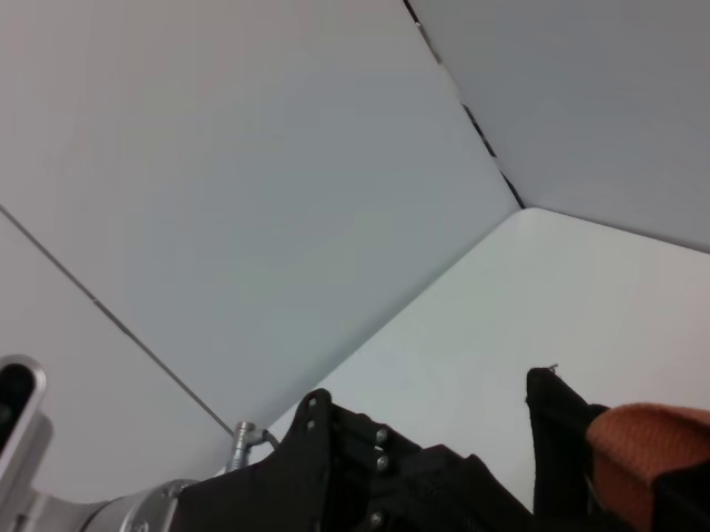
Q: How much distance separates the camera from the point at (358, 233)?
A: 27.5in.
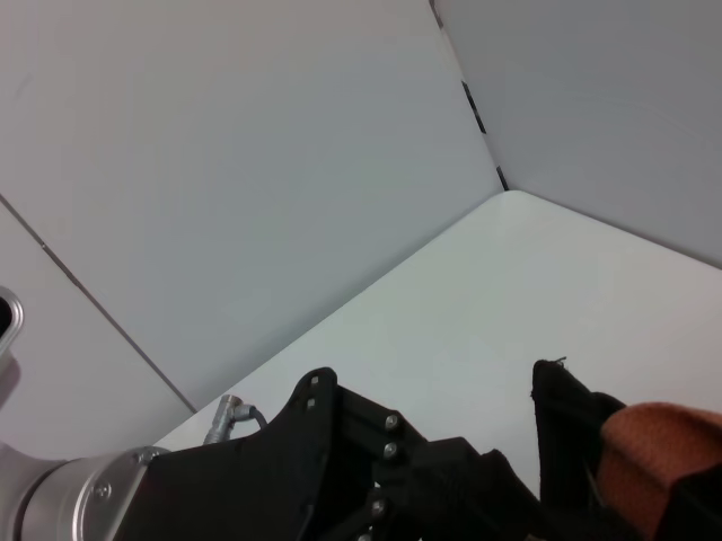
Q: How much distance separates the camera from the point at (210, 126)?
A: 23.7in.
